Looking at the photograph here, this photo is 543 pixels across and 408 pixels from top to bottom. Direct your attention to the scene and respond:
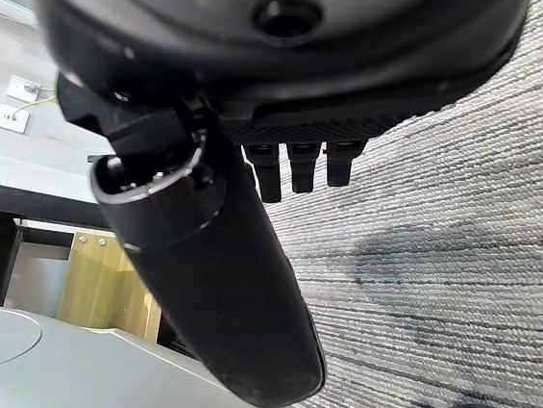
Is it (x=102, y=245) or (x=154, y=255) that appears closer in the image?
(x=154, y=255)

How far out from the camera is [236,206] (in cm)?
6.3

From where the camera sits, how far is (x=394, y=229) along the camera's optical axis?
0.212 m

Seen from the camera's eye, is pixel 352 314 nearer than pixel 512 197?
No

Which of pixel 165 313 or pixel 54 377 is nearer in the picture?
pixel 165 313

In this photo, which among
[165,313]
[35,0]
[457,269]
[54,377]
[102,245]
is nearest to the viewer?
[35,0]

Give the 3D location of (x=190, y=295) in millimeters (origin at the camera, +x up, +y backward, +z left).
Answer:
(-21, -65, 18)

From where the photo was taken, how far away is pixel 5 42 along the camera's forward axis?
36.03 inches

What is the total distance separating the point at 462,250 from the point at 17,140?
4.062ft

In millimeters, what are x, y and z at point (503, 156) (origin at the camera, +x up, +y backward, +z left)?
(27, -170, -133)

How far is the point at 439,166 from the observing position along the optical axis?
0.645ft

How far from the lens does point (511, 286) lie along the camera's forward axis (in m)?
0.155

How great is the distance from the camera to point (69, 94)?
0.055m

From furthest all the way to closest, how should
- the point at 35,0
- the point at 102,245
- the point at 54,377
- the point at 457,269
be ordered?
the point at 102,245
the point at 457,269
the point at 54,377
the point at 35,0

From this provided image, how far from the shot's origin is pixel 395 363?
7.52 inches

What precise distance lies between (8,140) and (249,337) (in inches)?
48.15

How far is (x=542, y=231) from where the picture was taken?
0.492 ft

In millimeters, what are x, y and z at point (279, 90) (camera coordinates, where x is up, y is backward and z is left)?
(20, -52, -1)

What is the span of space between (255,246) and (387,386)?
0.186 metres

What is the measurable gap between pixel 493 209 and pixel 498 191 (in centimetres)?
1.1

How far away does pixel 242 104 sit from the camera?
0.184ft

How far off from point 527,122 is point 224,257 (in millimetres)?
191

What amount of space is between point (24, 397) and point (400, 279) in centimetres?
20.9
